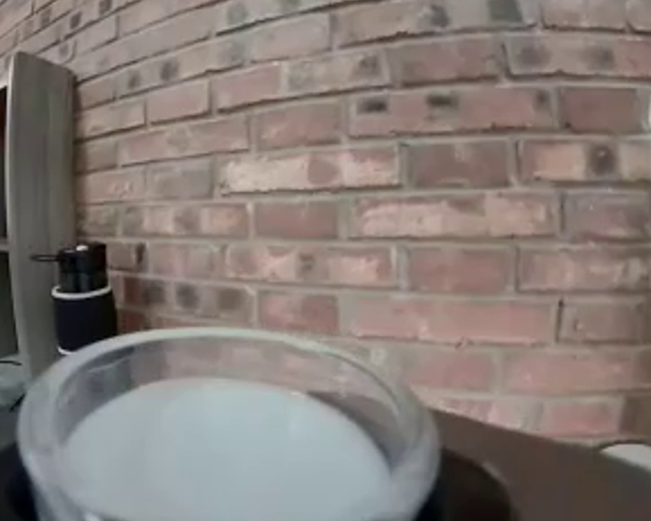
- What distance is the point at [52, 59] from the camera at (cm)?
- about 47.0 cm
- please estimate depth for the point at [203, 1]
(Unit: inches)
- about 15.7 in
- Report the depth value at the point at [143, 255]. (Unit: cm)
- about 47.8 cm
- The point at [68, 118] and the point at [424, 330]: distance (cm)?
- about 65.6 cm
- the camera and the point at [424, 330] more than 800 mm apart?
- no
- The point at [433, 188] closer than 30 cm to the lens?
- no
